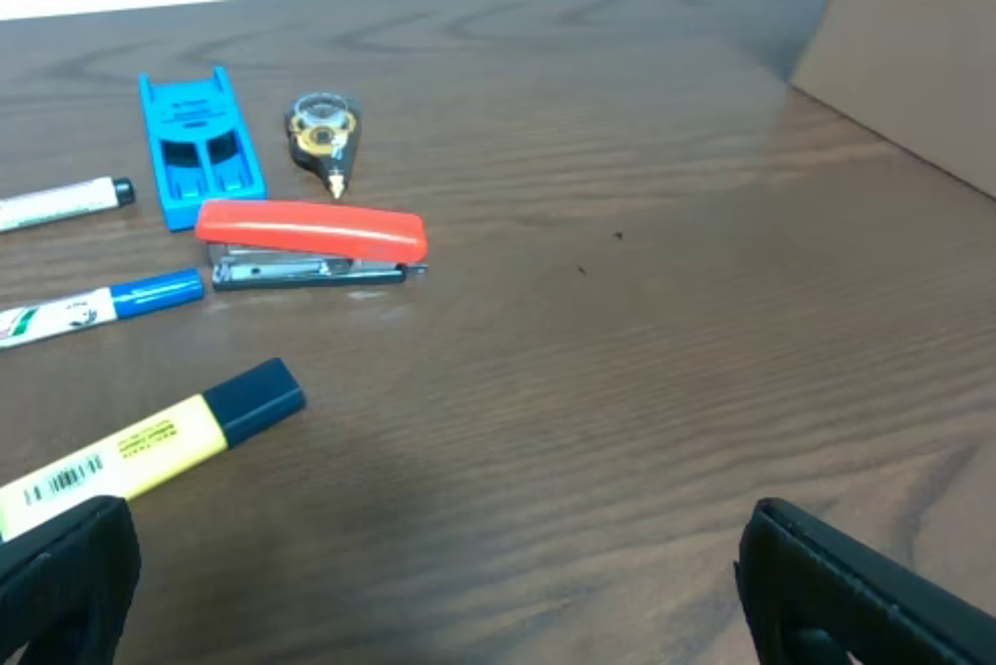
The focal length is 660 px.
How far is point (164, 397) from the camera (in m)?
0.27
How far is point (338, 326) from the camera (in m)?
0.30
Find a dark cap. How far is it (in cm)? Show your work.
Location: (255, 399)
Edge pixels: (217, 420), (295, 381)
Apparent size = √((295 − 217)² + (420 − 381)²) = 87 px
Actual size ≈ 3.2 cm
Distance from the camera = focal length × actual size ÷ apparent size = 660 × 3.2 ÷ 87 = 24.3 cm
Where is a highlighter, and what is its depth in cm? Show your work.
Location: (166, 443)
Edge pixels: (122, 431), (149, 488)
Apparent size = √((149 − 122)² + (488 − 431)²) = 63 px
Actual size ≈ 2.3 cm
Distance from the camera = focal length × actual size ÷ apparent size = 660 × 2.3 ÷ 63 = 24.1 cm
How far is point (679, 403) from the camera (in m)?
0.28
